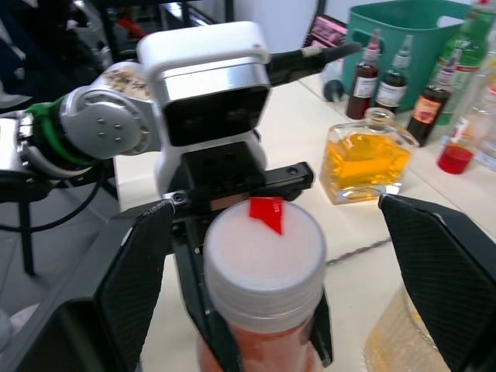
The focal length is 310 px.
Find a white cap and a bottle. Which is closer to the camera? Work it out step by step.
White cap: pixel (264, 275), depth ≈ 8.2 cm
Bottle: pixel (364, 84), depth ≈ 50.0 cm
Depths: 8.2 < 50.0
Closer to the camera: white cap
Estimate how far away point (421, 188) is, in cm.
41.5
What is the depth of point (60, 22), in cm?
91.9
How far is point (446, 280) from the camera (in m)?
0.069
